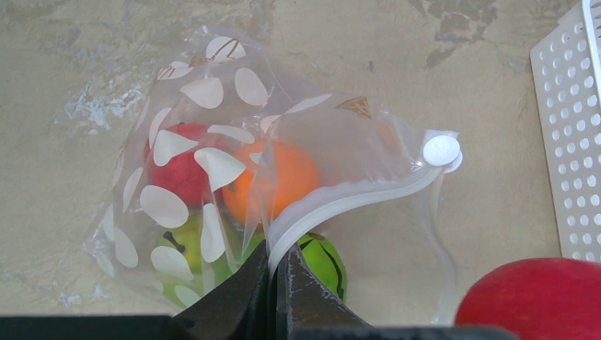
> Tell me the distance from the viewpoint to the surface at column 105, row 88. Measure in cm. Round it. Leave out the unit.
35
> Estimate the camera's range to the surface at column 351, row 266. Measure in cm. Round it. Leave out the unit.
34
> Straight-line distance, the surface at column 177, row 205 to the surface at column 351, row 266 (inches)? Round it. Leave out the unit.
7
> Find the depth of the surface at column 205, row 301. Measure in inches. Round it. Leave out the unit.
3
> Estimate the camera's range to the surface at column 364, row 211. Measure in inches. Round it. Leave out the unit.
14
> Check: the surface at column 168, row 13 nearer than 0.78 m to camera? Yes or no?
yes
